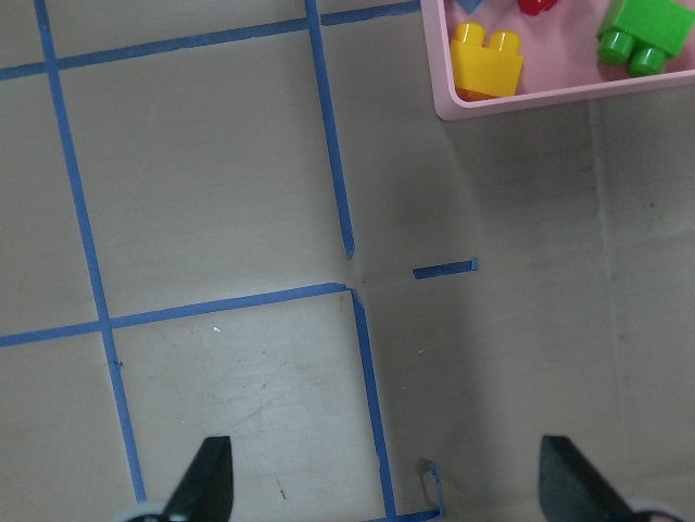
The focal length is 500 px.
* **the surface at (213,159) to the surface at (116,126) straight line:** 3.6 inches
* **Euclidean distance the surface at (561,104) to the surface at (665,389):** 11.4 inches
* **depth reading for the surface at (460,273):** 18.7 inches
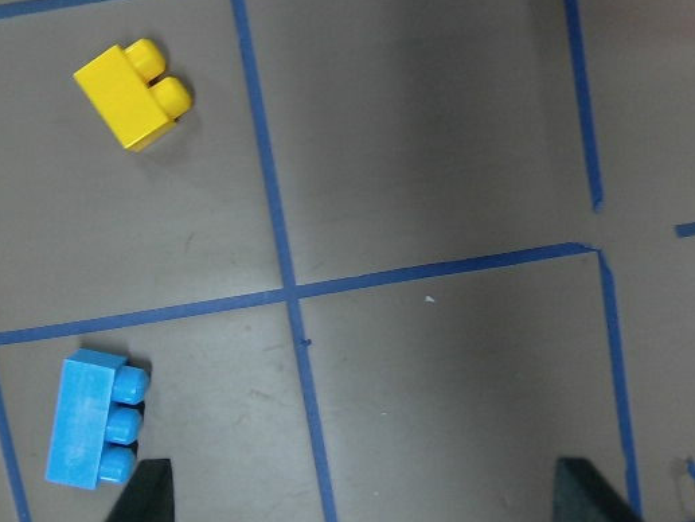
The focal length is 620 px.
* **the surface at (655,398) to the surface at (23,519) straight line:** 19.9 inches
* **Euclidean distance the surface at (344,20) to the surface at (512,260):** 8.6 inches
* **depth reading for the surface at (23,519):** 19.2 inches
